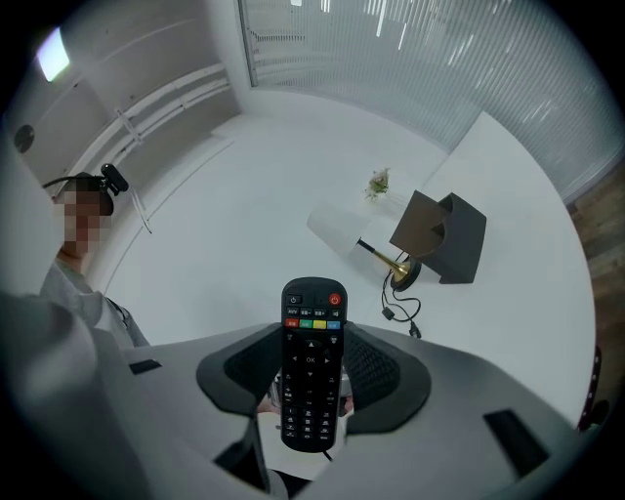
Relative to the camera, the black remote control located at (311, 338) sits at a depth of 0.09 m.
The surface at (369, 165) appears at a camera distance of 0.85 m.
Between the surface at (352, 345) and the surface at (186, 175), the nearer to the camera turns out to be the surface at (352, 345).
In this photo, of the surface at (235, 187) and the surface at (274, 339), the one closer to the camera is the surface at (274, 339).
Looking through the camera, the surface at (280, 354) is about 0.09 m away.
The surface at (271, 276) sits 0.60 m from the camera.
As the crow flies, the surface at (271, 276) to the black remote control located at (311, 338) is 0.54 m.
